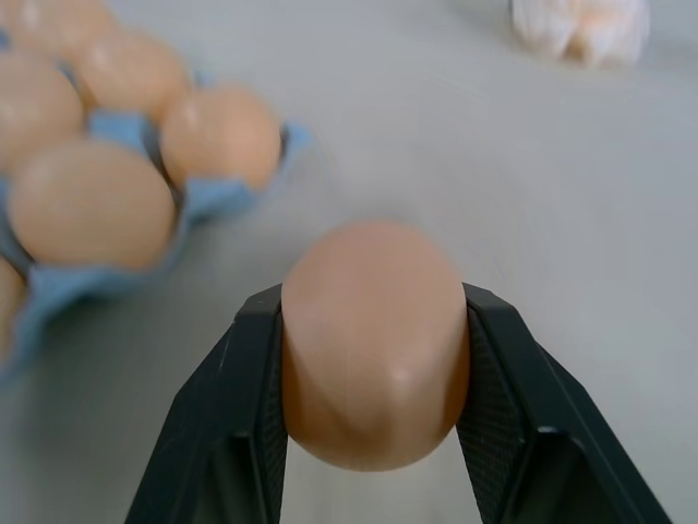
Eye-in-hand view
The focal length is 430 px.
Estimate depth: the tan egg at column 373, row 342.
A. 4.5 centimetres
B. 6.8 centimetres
B
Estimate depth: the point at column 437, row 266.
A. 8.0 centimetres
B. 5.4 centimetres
A
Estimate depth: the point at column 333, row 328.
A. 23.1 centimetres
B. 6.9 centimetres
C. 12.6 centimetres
B
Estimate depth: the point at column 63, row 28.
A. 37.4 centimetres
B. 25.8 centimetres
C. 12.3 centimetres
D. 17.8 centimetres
D
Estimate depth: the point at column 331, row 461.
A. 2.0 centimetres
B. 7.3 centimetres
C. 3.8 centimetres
B
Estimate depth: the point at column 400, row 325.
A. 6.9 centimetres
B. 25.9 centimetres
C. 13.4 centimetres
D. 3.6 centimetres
A
